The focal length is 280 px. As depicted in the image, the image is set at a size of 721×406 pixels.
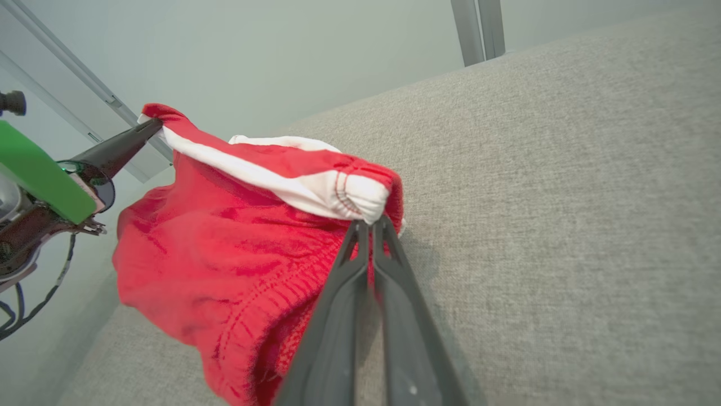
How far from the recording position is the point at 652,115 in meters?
0.125

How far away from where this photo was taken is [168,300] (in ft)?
0.440

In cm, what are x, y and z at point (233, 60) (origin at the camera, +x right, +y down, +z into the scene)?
(-29.2, -32.7, 63.8)

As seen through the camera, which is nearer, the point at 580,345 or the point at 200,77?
the point at 580,345

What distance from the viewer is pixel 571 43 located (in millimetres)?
210

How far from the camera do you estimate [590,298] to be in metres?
0.089

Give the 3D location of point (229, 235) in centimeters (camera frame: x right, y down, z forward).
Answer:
(-6.4, 1.7, 13.7)

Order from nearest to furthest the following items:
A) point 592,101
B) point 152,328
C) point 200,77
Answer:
point 592,101, point 152,328, point 200,77

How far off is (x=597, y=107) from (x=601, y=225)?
79mm

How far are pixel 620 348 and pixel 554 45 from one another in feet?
0.786

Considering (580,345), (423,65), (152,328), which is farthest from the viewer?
(423,65)

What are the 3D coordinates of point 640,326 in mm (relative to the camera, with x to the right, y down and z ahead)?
(84, 37, 79)

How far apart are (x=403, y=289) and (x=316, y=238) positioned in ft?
0.201

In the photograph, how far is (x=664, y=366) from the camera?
0.232ft

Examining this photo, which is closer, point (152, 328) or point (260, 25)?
point (152, 328)

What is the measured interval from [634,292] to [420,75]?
21.75 inches

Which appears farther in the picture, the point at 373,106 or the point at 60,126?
the point at 60,126

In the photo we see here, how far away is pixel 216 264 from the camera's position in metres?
0.128

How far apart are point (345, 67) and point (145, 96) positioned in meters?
0.629

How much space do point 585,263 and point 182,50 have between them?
0.844 m

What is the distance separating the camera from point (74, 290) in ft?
0.948

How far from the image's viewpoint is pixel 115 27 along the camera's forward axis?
64.8 centimetres

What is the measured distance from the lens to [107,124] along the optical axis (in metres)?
0.832
